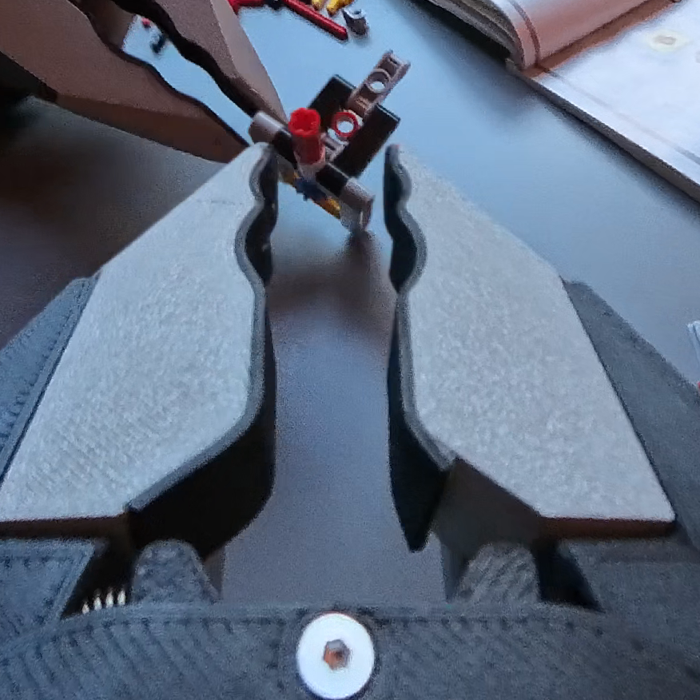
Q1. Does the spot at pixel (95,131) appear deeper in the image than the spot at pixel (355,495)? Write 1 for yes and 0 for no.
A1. 1

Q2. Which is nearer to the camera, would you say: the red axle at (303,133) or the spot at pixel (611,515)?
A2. spot at pixel (611,515)

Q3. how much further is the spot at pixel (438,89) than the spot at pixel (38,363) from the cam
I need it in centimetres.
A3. 17.1

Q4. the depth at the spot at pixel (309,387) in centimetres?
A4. 20.2

